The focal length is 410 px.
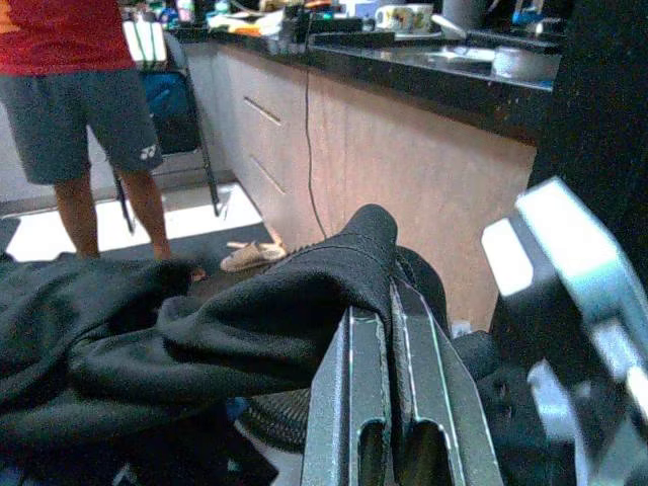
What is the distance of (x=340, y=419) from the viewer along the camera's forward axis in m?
0.063

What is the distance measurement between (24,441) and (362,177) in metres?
0.751

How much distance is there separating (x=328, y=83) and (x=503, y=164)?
52.2cm

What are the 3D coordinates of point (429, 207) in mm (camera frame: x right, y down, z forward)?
(166, -58, 679)

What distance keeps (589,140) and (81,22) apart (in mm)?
1112

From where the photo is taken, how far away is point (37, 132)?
1023 mm

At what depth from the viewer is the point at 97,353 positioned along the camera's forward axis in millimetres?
174

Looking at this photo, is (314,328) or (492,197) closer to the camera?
(314,328)

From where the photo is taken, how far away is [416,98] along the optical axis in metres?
0.654

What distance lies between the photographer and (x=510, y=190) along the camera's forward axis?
519mm

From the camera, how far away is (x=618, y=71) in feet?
1.050

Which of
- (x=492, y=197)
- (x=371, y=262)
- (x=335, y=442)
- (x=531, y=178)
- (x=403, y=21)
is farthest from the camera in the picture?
(x=403, y=21)

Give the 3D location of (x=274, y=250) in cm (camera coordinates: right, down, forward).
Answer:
(-18.6, 2.8, 144.2)

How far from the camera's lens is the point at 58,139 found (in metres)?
1.044

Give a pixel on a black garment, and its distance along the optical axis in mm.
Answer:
(203, 334), 115 mm

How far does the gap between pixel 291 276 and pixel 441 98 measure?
1.796 feet

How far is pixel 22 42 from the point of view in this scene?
3.146 feet

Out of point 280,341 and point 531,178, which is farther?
point 531,178
